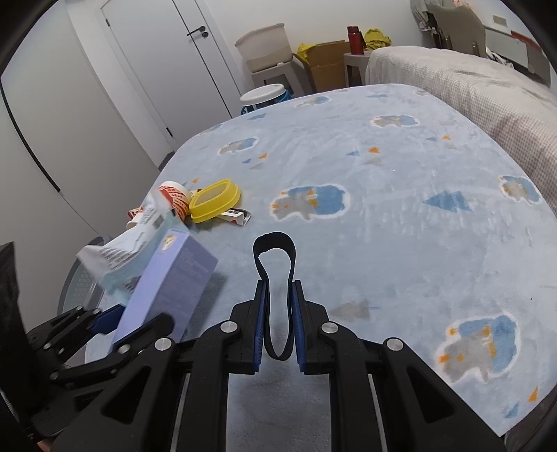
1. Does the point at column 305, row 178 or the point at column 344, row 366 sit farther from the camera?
point at column 305, row 178
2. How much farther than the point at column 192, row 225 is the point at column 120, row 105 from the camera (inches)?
35.5
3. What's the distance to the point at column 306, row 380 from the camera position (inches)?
4.9
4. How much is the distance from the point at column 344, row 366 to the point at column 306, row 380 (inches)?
3.6
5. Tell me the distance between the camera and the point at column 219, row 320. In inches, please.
6.9
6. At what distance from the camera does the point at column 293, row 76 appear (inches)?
44.3
